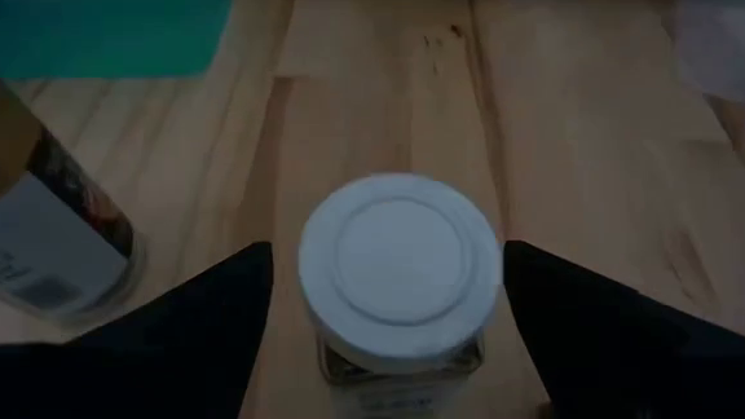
delta to the lid near (x=400, y=257) (gripper frame): 0.0cm to the right / 1.0cm up / 1.5cm back
